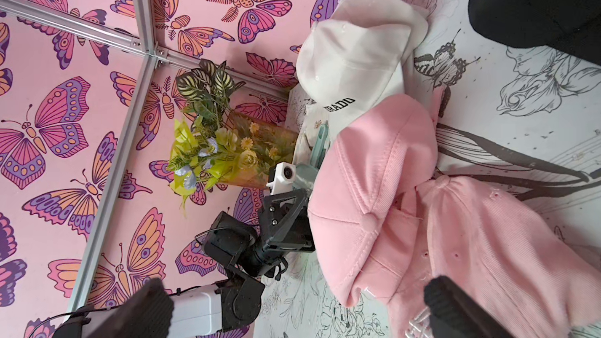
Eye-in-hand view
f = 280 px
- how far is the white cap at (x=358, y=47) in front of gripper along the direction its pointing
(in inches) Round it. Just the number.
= 11
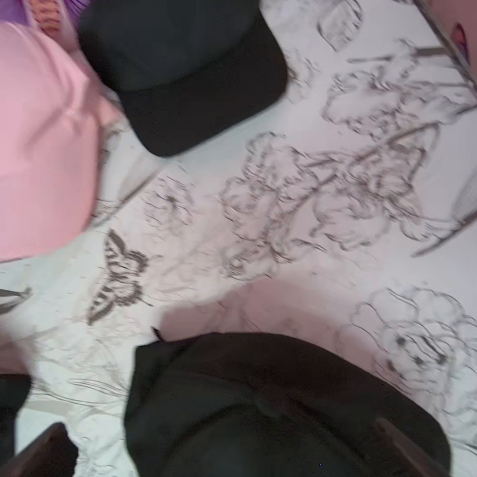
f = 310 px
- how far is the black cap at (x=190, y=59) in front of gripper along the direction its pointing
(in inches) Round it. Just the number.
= 12
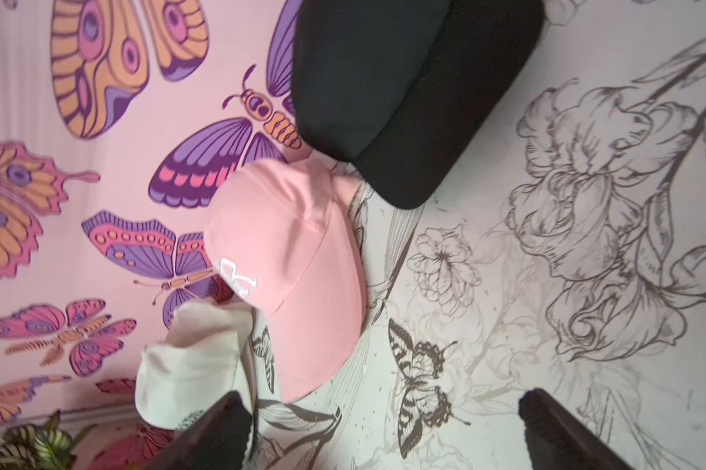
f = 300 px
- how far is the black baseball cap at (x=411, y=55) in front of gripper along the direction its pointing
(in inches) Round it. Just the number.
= 8
